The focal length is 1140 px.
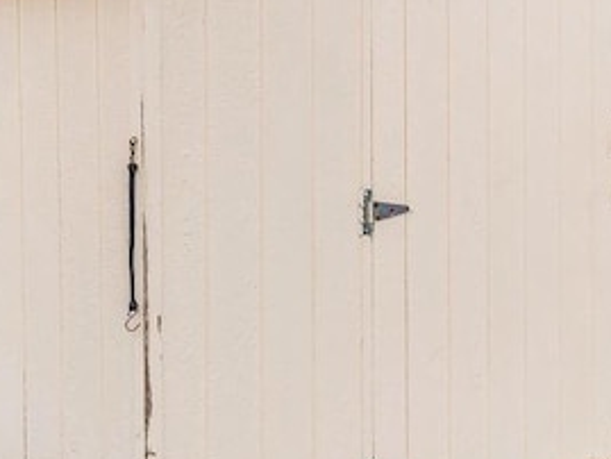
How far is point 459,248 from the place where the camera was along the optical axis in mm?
4302

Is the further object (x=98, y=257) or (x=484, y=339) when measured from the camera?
(x=484, y=339)

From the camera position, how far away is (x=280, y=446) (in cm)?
375

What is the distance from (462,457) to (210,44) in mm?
1904

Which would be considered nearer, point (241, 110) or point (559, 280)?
point (241, 110)

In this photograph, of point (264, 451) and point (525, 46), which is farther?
point (525, 46)

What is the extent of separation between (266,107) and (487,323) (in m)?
1.38

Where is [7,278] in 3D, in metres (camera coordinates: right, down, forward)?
(-1.03, 0.17, 3.93)

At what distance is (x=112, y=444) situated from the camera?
352 centimetres

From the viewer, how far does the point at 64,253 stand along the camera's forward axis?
368cm

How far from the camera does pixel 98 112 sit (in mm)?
3476

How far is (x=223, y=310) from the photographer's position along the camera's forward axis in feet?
11.6

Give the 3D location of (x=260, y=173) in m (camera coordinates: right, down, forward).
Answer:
(-0.14, -0.18, 3.61)

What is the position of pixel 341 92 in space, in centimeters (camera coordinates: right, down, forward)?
(12, -46, 383)

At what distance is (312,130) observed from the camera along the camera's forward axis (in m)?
3.75

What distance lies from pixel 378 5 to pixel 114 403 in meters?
1.60

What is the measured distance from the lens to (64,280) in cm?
368

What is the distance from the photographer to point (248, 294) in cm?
361

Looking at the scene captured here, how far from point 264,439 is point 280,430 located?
0.23ft

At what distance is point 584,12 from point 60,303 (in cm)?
251

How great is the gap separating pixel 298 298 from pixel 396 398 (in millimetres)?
606
